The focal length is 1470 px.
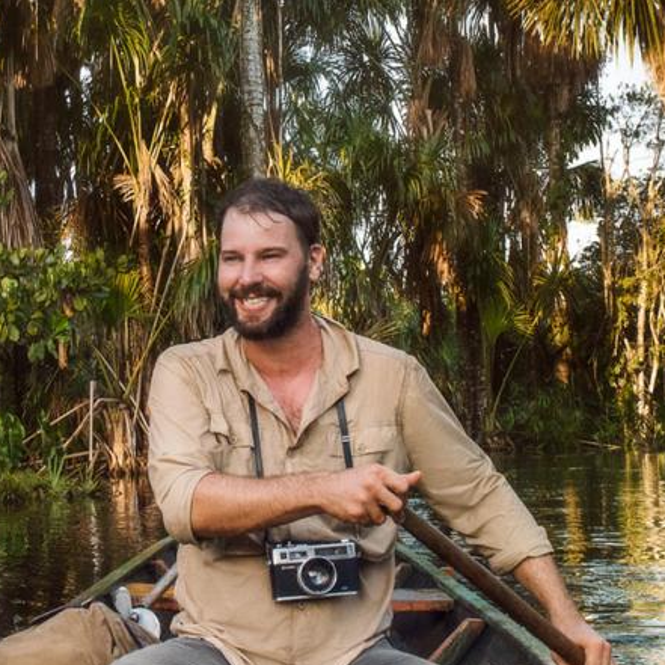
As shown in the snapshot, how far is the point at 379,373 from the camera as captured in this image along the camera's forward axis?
3.40 m

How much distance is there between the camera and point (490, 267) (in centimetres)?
2333

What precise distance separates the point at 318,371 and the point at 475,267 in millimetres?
20117

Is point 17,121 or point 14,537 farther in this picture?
point 17,121

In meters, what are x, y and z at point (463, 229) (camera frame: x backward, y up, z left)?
(-22.65, 1.58, -2.02)

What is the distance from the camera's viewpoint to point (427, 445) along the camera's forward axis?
11.2 feet

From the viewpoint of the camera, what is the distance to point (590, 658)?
3268 millimetres

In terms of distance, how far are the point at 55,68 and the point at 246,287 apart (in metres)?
14.9

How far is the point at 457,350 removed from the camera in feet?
88.4

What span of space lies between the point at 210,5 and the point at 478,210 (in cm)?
576

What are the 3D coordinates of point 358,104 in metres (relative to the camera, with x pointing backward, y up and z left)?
(-29.58, 4.58, -0.52)

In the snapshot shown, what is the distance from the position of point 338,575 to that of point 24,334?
8.14m

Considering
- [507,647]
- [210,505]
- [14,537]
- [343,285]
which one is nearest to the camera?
[210,505]

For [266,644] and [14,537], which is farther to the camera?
[14,537]

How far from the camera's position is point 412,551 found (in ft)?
24.2

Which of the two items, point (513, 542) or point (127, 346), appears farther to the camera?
point (127, 346)

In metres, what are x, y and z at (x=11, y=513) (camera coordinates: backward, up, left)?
(-13.60, -1.67, 2.96)

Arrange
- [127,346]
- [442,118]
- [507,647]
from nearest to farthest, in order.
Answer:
[507,647]
[127,346]
[442,118]

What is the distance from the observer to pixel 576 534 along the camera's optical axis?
39.0 ft

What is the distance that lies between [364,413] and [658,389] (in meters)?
26.0

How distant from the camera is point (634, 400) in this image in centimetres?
2626

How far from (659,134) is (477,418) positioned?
9820 mm

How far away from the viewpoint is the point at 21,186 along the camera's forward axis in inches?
536
